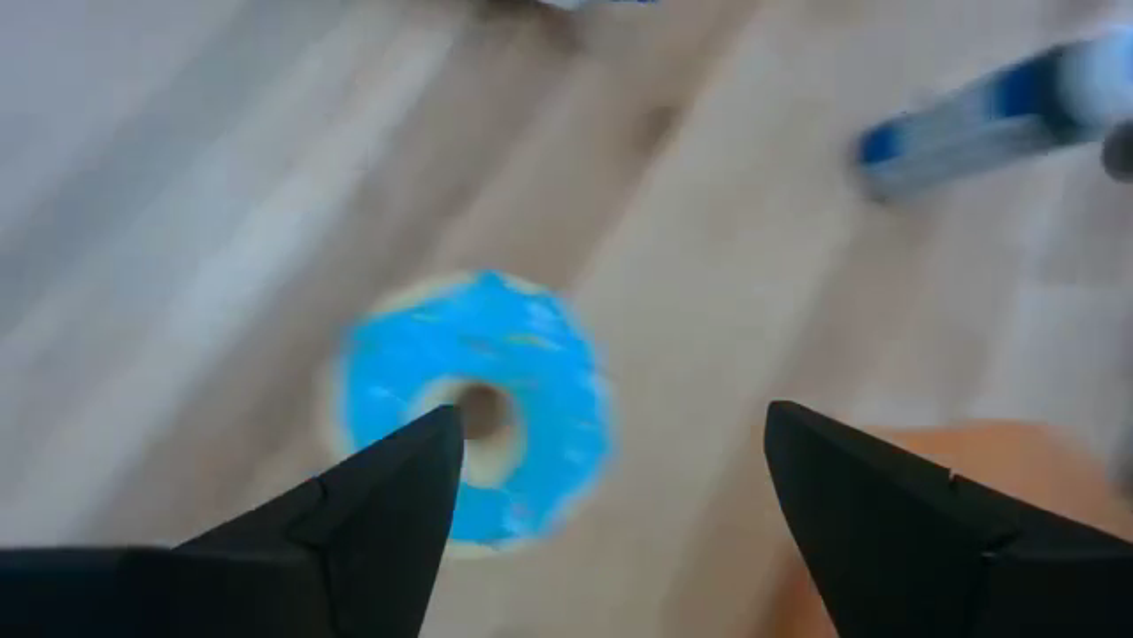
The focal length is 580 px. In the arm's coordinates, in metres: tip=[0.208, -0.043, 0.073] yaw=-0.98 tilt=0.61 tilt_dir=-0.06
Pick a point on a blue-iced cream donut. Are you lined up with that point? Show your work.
Blue-iced cream donut: pixel (478, 330)
Going straight down, the gripper lands at: (515, 413)
Gap right in the picture: about -0.013 m
Gap up in the picture: about 0.024 m
Picture right, in the arm's axes = (cos(yaw), sin(yaw)) = (cos(-0.98), sin(-0.98)) = (0.557, -0.830)
Picture up, in the arm's axes = (-sin(yaw), cos(yaw)) = (0.830, 0.557)
Move = gap right * picture right + gap up * picture up = -0.013 * (0.557, -0.830) + 0.024 * (0.830, 0.557) = (0.013, 0.024) m
Target = tip + move = (0.208, -0.043) + (0.013, 0.024) = (0.221, -0.019) m
Distance to move = sqrt(0.013^2 + 0.024^2) = 0.027 m
Lined up (within 0.02 m)? 0.027 >= 0.02, so no
